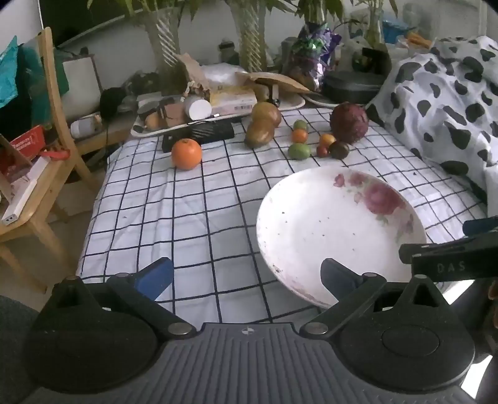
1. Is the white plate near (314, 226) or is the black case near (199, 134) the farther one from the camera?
black case
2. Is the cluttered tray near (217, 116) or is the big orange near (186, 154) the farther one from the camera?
cluttered tray
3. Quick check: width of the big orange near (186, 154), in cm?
5.0
